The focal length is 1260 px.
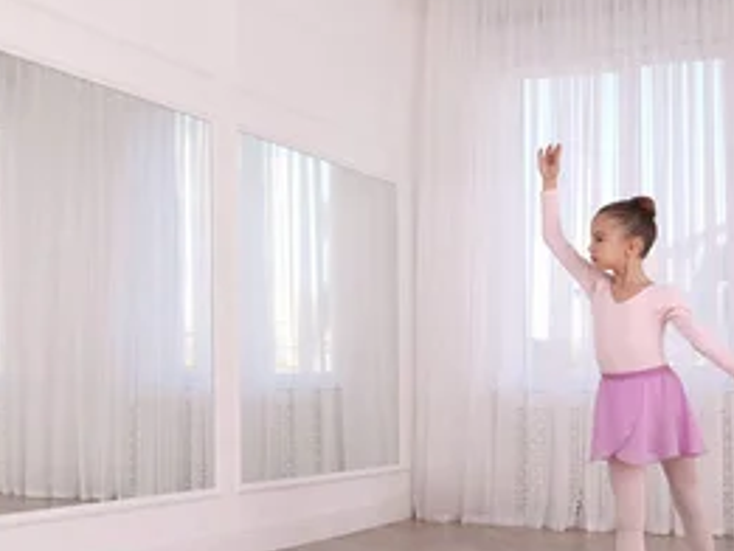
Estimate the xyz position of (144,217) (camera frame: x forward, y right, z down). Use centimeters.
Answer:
(516, -90, -23)

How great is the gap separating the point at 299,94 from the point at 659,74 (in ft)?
6.39

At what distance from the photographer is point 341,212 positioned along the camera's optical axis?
22.2 ft

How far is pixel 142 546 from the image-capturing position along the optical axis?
5.03 m

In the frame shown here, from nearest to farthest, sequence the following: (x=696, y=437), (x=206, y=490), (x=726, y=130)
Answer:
(x=696, y=437) → (x=206, y=490) → (x=726, y=130)

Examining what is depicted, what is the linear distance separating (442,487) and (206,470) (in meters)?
2.12

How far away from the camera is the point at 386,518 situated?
7.04 meters

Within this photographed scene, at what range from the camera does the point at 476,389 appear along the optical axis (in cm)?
714

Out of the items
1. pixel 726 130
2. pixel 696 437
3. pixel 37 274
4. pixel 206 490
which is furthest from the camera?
pixel 726 130

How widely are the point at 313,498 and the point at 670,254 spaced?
89.6 inches

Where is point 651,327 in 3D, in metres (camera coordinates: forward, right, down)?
(3.72, 0.84, 0.15)

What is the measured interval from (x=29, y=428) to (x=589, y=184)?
3565mm

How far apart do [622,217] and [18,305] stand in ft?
7.06

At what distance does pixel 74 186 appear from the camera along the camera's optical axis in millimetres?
4817

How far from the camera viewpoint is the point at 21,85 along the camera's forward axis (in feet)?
15.1

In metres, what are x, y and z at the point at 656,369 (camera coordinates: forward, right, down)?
(3.72, 0.86, 0.28)

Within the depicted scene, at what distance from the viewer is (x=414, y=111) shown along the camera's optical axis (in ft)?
24.9

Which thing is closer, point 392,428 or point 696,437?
point 696,437

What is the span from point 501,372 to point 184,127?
252cm

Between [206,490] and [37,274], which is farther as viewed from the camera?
[206,490]

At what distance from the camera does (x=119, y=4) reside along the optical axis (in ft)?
16.9

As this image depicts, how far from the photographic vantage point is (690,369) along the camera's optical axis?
6.61 m

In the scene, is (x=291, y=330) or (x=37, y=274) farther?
(x=291, y=330)
